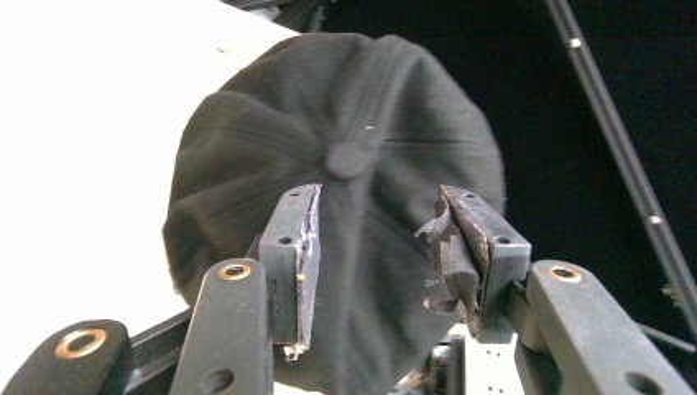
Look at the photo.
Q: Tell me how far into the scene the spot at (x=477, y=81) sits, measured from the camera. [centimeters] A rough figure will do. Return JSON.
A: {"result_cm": 111}
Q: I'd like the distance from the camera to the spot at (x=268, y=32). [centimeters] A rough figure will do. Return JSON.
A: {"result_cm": 57}
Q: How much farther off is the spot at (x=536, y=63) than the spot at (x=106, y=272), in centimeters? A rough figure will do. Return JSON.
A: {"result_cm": 71}
